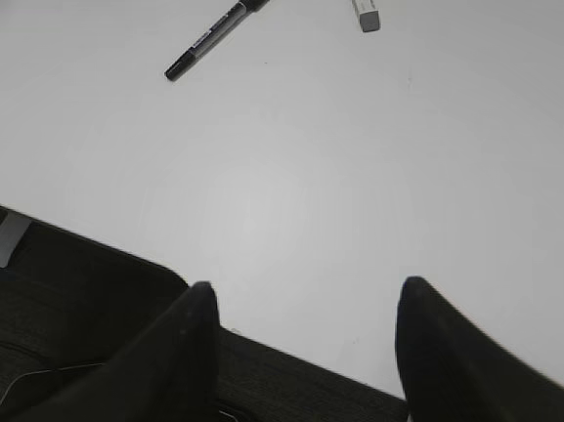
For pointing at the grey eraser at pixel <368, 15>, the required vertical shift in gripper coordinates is up.
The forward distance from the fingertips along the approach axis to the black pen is 31.7 cm.
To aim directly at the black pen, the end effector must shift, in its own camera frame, up.
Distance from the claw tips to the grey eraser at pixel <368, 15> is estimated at 34.2 cm.
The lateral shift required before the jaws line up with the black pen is 8.1 cm to the left.
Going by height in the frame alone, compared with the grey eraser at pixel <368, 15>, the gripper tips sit lower.
